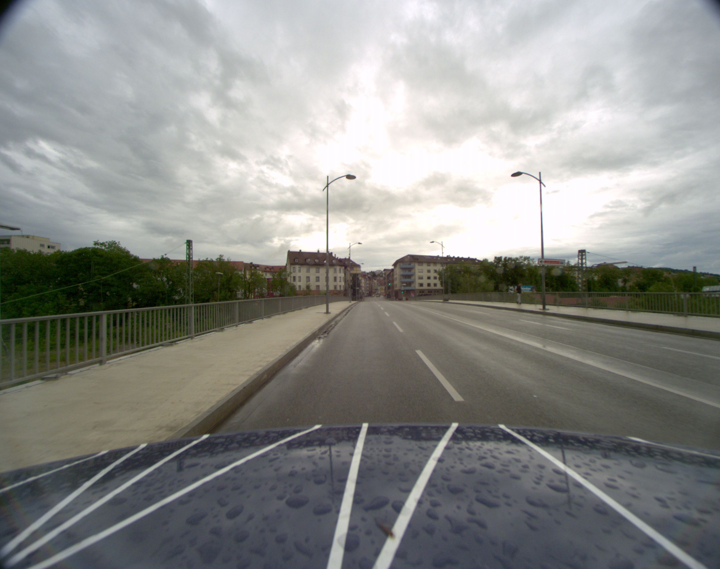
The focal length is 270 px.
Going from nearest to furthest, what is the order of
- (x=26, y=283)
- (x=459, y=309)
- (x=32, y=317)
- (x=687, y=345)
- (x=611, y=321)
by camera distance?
(x=687, y=345) < (x=611, y=321) < (x=459, y=309) < (x=32, y=317) < (x=26, y=283)

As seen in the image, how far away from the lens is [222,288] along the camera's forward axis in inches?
2499

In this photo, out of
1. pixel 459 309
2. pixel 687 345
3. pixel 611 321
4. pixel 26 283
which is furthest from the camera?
pixel 26 283

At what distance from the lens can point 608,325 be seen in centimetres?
1097

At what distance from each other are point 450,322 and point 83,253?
3001 inches

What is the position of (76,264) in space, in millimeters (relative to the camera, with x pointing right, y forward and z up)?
(-56854, 54793, 3868)

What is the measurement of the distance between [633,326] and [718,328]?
2.02m

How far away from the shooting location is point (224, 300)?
64.4 meters

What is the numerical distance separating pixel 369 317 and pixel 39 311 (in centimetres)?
6652

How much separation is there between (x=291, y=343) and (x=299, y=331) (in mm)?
2191

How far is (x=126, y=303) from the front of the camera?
61705 mm

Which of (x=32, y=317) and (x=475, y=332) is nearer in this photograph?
(x=475, y=332)

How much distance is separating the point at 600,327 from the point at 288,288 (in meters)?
72.1

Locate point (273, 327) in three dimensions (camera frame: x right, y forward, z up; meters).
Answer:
(-3.55, 10.97, -1.77)

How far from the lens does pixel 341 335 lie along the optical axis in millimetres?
9894

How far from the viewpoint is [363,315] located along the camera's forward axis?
17.7m

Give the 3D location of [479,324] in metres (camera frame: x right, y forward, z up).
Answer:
(5.17, 11.31, -1.74)

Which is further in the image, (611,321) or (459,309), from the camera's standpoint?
(459,309)

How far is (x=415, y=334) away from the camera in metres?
9.31

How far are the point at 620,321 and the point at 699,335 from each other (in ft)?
9.14

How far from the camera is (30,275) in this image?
52452 millimetres

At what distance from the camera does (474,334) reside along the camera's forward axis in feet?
29.9

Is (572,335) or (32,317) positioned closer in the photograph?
(572,335)
